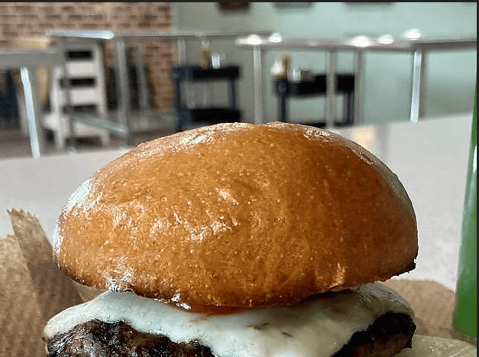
Operator: Find the real distance, not the image one, between the burger top bun at [239, 218] and the spot at pixel [241, 174].
Robot: A string stretched from the burger top bun at [239, 218] to the spot at pixel [241, 174] would measure 0.014 metres.
Operator: Find the real distance, not the image one, between the spot at pixel [176, 264] and the spot at pixel [191, 279].
Robot: A string stretched from the spot at pixel [176, 264] to the spot at pixel [191, 279] would measure 0.006 metres.
Operator: From the camera, how far is the burger top bun at [239, 218]?
Robot: Measured from the camera, the burger top bun at [239, 218] is 0.299 metres away.
Operator: At what distance from the camera does the spot at pixel [191, 279] appear?
Robot: The distance between the lens and the spot at pixel [191, 279] is 0.298 metres.
